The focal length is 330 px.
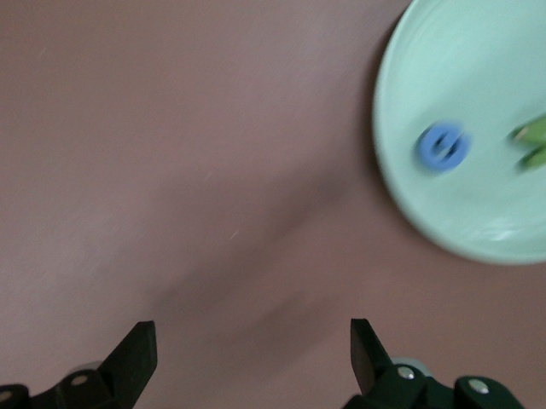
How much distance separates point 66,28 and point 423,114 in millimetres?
237

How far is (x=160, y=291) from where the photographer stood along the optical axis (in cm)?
24.5

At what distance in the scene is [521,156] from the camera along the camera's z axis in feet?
0.726

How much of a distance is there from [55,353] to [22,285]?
0.193 ft

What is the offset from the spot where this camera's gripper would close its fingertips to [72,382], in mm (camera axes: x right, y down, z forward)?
(-52, -5, -63)

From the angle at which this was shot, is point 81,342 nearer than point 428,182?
No

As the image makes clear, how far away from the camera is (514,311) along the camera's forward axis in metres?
0.250

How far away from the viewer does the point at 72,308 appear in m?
0.247

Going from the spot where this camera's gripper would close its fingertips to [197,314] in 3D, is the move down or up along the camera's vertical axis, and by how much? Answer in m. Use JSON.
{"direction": "down", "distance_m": 0.023}

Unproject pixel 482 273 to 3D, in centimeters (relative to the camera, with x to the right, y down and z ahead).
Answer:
(15.4, 5.1, 24.3)

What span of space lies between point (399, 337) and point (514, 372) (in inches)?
3.90

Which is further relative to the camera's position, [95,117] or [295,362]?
[295,362]

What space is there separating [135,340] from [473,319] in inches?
9.59

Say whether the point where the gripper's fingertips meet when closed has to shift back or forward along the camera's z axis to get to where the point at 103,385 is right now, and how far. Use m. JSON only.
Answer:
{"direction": "back", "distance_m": 0.062}

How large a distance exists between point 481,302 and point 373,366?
0.183m

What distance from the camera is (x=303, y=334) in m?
0.253

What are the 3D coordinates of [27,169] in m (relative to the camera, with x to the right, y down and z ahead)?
(-0.171, -0.025, 0.226)

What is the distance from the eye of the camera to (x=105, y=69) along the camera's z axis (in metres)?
0.213

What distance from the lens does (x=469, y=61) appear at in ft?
0.690

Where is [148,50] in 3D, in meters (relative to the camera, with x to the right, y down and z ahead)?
(-0.081, -0.100, 0.211)

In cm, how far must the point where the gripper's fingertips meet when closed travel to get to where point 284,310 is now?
8.9

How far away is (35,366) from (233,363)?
0.511 feet

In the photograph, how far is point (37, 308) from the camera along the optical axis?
247mm

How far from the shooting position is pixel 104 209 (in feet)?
0.762

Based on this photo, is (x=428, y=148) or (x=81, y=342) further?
(x=81, y=342)
